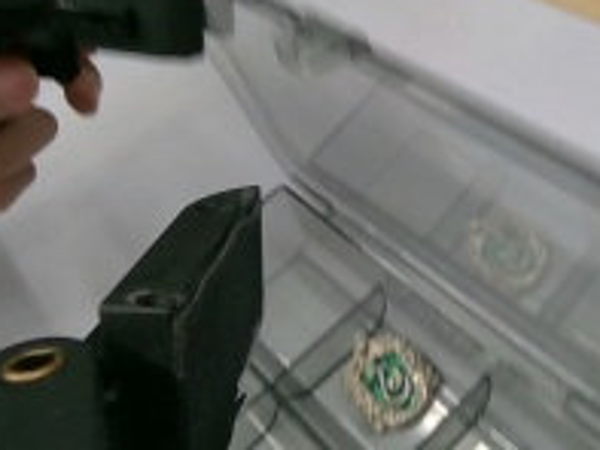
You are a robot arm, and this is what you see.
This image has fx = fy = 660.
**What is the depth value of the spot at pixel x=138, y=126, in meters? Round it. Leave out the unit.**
0.43

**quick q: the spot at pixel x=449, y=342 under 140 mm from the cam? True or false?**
False.

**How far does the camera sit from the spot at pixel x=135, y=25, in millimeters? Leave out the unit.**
205

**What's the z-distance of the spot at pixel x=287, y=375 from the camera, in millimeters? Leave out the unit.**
291

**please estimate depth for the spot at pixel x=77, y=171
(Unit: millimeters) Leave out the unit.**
419

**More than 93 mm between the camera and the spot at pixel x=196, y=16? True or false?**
True.

